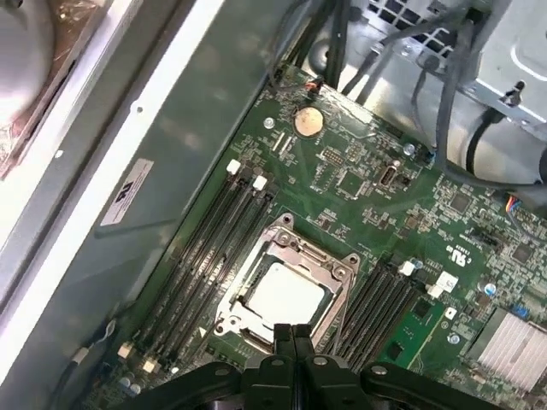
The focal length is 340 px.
**Estimate depth: the spot at pixel (545,101).**
about 15.8cm

**Looking at this photo, what's the depth of the spot at pixel (296,391)?**
about 11.3cm

**Need to know how much deeper the spot at pixel (359,135) is than the spot at pixel (159,20).**
about 14.9cm

